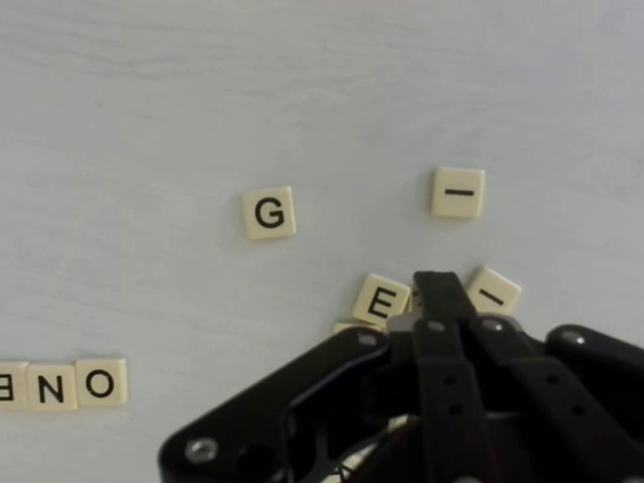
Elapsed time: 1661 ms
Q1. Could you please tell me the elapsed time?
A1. The elapsed time is 1661 ms.

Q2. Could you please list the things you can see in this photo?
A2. I can see several letter tiles on a pale surface, and part of a black gripper.

Q3. Measure how far the single bar at (459, 192) and the surface at (479, 217) are from each other.
A3. 14 mm

Q4. depth from camera for the surface at (492, 249)
A4. 191 mm

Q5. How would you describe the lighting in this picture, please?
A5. Soft and fairly dim

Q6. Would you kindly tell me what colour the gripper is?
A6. The gripper is mostly black.

